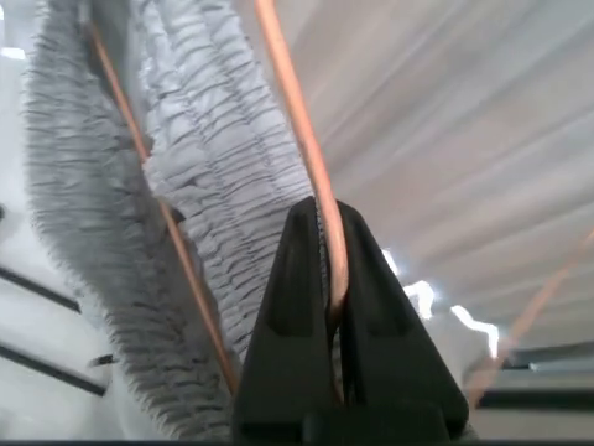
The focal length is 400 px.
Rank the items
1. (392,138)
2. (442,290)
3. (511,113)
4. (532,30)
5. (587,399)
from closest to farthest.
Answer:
(532,30), (511,113), (392,138), (587,399), (442,290)

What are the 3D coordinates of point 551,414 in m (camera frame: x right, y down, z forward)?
(0.785, 0.591, 1.242)

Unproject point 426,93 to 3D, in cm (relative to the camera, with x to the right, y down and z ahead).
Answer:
(27.9, -28.0, 87.4)

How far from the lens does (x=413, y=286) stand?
1.487 m

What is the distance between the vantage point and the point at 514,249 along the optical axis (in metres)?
1.151

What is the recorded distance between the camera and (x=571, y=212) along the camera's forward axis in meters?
0.965

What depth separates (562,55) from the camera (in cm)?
72.2

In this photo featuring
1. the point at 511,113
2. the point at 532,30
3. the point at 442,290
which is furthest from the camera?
the point at 442,290

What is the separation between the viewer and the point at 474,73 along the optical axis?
79.9 centimetres

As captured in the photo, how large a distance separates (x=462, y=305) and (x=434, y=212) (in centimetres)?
53.0

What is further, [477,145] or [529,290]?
[529,290]

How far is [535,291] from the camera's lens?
1271 millimetres

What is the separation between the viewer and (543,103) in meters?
0.802

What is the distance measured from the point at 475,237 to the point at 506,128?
38.8 cm

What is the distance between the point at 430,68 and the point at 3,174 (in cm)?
99.8

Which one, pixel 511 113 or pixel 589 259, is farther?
pixel 589 259

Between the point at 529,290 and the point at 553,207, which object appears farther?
the point at 529,290

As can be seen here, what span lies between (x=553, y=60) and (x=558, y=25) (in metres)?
0.066

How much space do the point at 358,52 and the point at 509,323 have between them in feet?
3.817

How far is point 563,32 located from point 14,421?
1.253 m

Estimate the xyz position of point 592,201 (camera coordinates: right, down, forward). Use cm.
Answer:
(67.2, -4.9, 92.0)

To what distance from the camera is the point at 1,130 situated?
965mm

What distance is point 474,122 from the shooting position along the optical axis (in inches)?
34.92
